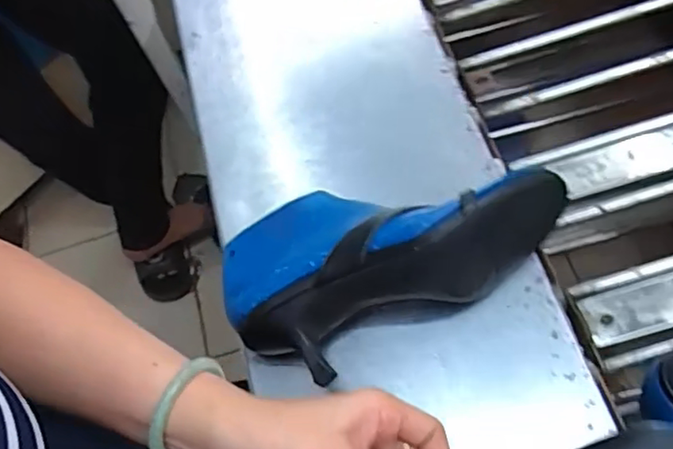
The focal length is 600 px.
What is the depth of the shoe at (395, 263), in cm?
43.6
